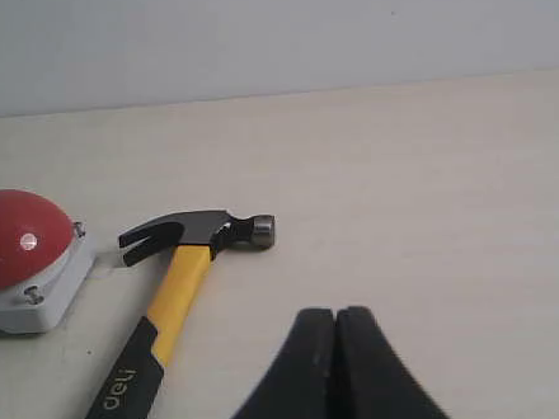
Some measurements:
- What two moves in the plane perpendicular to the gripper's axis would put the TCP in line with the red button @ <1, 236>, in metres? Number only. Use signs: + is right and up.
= (-0.205, -0.099)
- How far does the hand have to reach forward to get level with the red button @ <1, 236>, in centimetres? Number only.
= 26.2
